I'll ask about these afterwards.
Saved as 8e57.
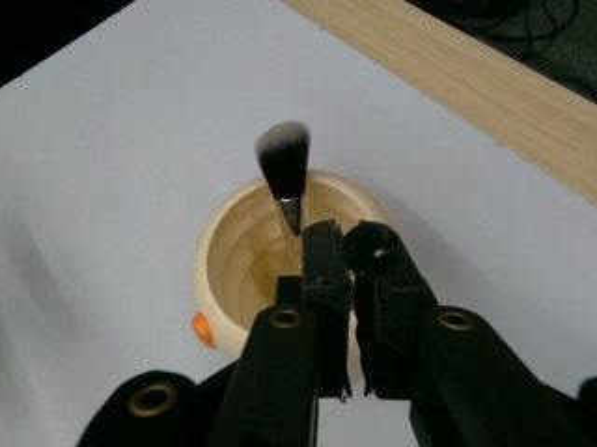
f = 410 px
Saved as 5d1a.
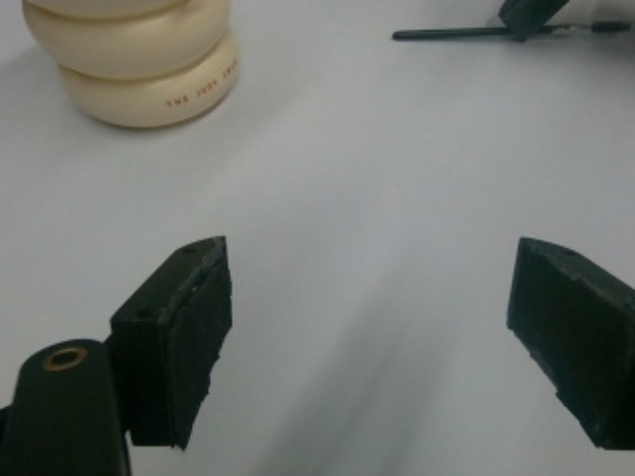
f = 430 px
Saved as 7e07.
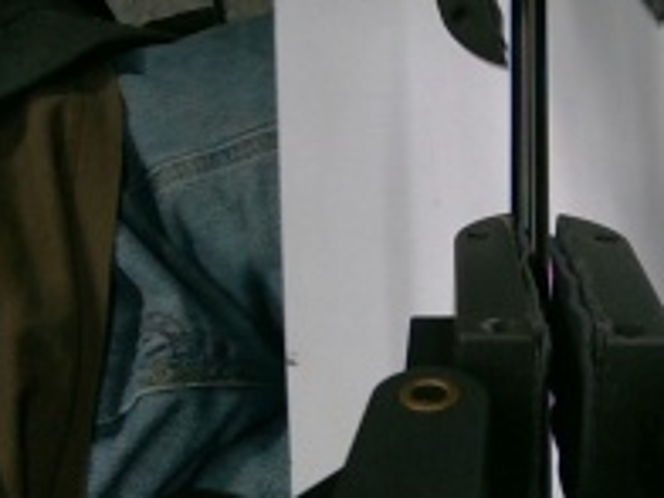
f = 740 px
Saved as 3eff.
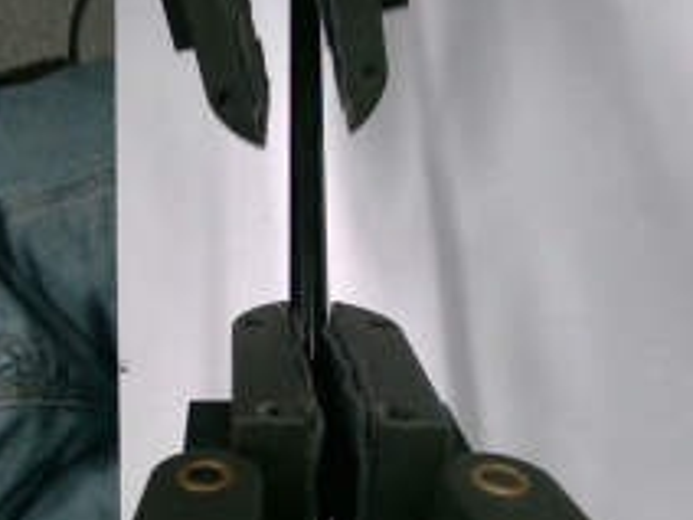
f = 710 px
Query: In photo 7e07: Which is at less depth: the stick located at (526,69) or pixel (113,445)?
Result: stick located at (526,69)
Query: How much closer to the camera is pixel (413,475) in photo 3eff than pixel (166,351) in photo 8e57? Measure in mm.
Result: 198
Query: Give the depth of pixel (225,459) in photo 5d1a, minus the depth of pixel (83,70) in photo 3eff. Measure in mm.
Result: -193
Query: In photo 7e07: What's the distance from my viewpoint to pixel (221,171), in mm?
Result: 337
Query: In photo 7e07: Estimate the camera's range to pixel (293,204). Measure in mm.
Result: 217
